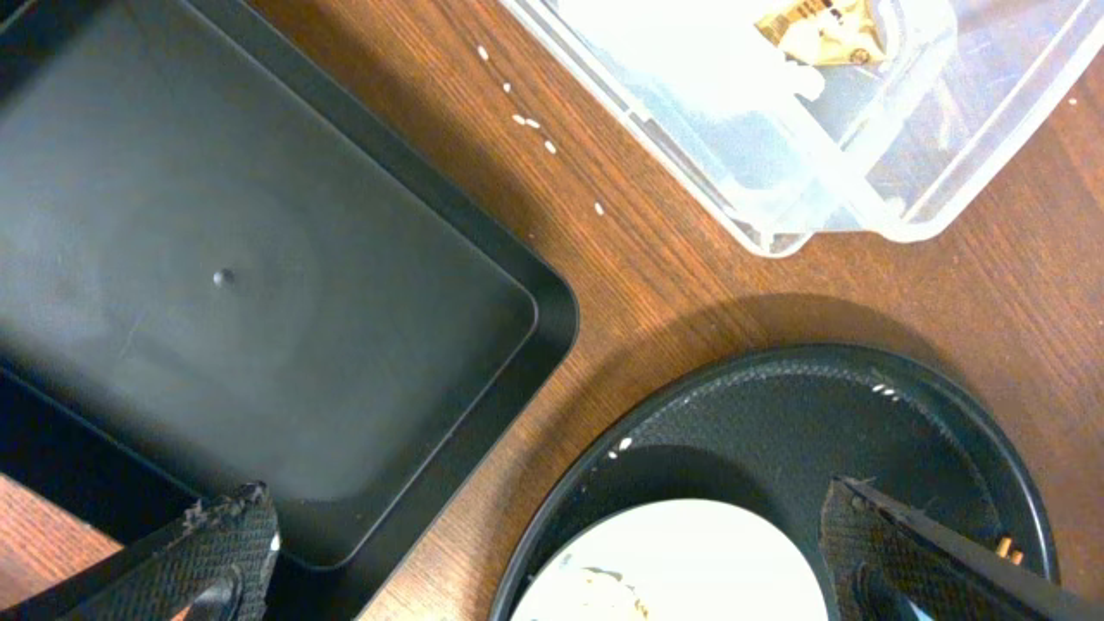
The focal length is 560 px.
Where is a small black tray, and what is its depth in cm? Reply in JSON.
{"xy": [285, 325], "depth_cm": 25.3}
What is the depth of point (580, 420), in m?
0.290
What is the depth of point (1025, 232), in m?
0.359
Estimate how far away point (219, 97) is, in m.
0.243
